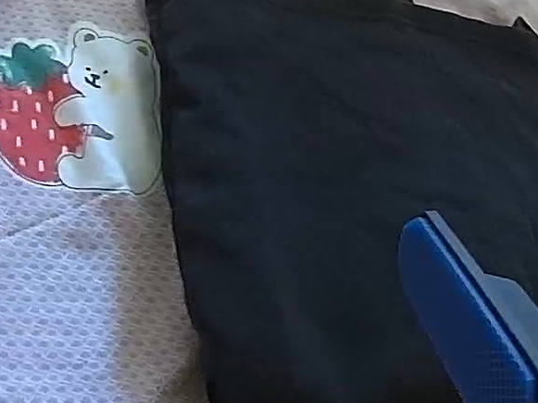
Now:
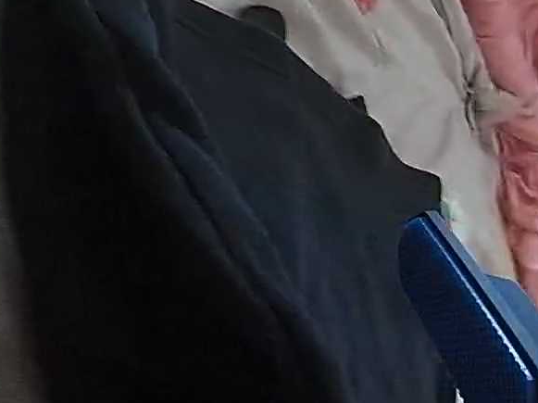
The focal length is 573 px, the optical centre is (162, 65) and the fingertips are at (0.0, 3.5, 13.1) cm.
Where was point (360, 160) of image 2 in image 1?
[519, 66]
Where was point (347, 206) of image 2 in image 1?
[496, 103]
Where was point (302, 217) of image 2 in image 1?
[432, 118]
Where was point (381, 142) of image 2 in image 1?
out of view
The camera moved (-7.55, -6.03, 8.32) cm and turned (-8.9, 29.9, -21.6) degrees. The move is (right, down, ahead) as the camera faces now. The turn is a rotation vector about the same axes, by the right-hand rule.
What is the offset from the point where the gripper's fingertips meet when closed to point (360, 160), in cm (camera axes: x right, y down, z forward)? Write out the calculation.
Same point in image 1: (519, 66)
Lens distortion: too large to triangulate
Depth ≈ 29.9 cm
Right of the camera ≈ 10.9 cm
Down from the camera ≈ 5.2 cm
From the fingertips = (right, down, depth) − fingertips = (10.9, 5.2, 29.9) − (0.0, 3.5, 13.1) = (10.9, 1.7, 16.8) cm
Would closing now pinch that exact spot? no
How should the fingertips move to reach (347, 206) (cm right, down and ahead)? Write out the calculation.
Same point in image 1: (496, 103)
Lens distortion: too large to triangulate
Depth ≈ 27.2 cm
Right of the camera ≈ 9.3 cm
Down from the camera ≈ 7.1 cm
From the fingertips = (right, down, depth) − fingertips = (9.3, 7.1, 27.2) − (0.0, 3.5, 13.1) = (9.3, 3.6, 14.1) cm
Would closing now pinch that exact spot? no
